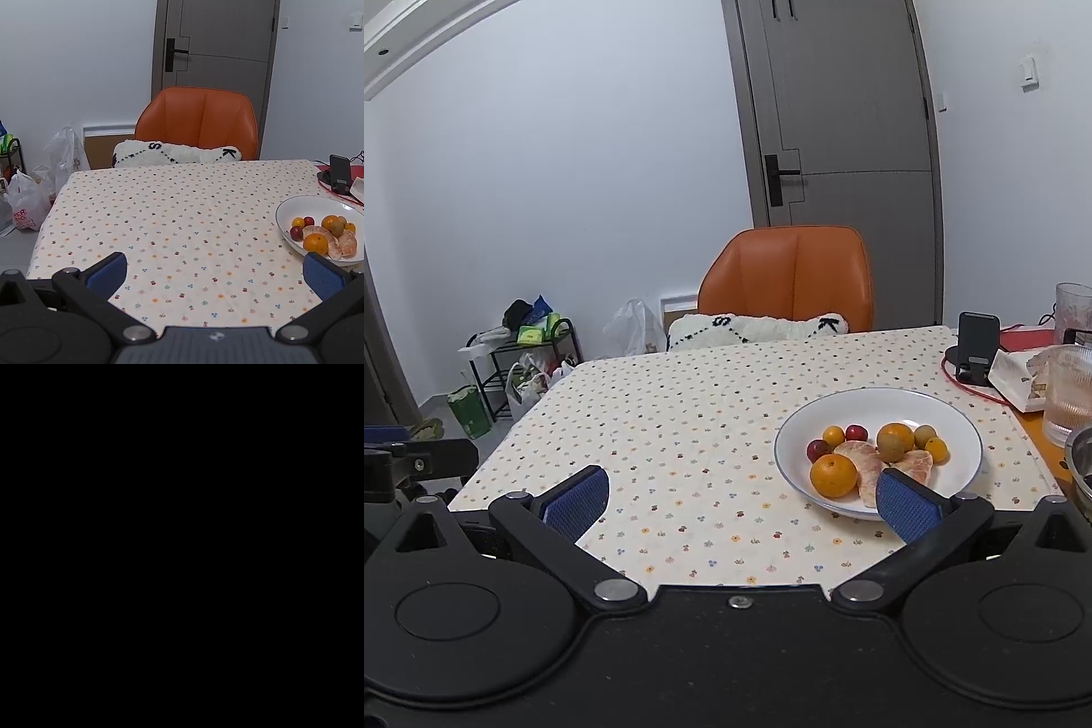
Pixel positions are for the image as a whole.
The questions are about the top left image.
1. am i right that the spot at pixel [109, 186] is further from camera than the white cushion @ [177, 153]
no
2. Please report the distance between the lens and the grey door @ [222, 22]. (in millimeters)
1638 mm
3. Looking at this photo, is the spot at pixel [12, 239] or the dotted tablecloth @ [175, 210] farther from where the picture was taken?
the spot at pixel [12, 239]
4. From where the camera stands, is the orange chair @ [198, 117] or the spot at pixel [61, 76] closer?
the orange chair @ [198, 117]
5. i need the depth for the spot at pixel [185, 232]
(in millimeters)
471 mm
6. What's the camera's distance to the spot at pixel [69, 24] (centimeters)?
147.0 cm
